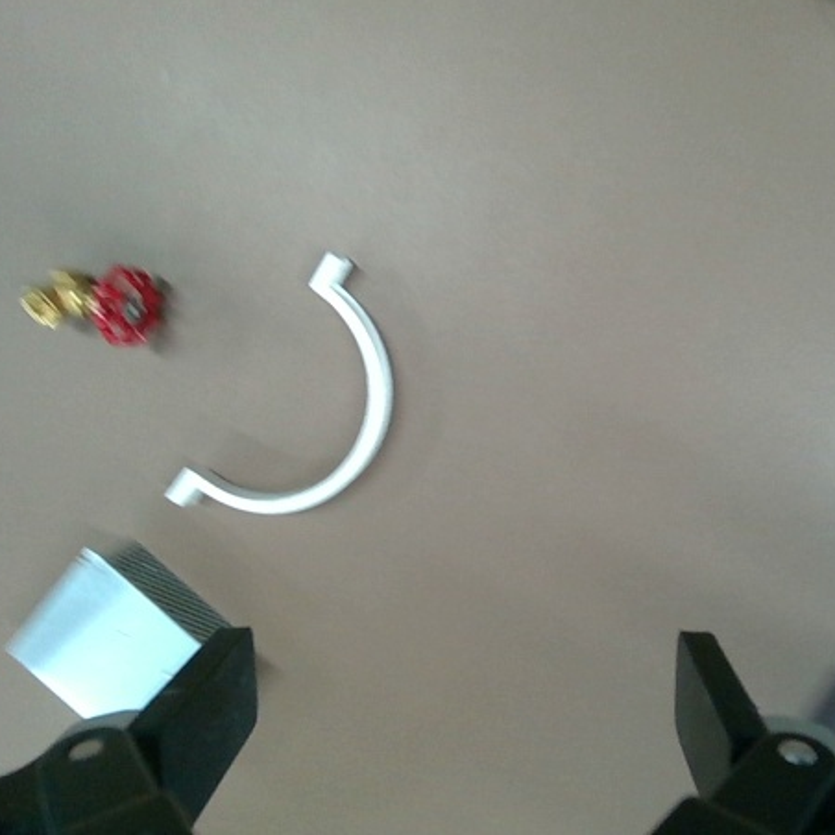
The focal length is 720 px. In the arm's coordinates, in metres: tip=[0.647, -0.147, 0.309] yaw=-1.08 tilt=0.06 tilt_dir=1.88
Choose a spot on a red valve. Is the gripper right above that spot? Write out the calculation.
Red valve: pixel (126, 305)
Spot straight below the gripper: (525, 456)
Error right in the picture ≈ -0.249 m
Error up in the picture ≈ 0.105 m
Picture right, in the arm's axes = (cos(yaw), sin(yaw)) = (cos(-1.08), sin(-1.08)) = (0.471, -0.882)
Picture up, in the arm's axes = (-sin(yaw), cos(yaw)) = (0.882, 0.471)
Move = error right * picture right + error up * picture up = -0.249 * (0.471, -0.882) + 0.105 * (0.882, 0.471) = (-0.025, 0.269) m
New position = tip + move = (0.647, -0.147) + (-0.025, 0.269) = (0.622, 0.122) m
Distance to move = sqrt((-0.025)^2 + 0.269^2) = 0.270 m
Lined up (within 0.02 m)? 0.270 >= 0.02, so no
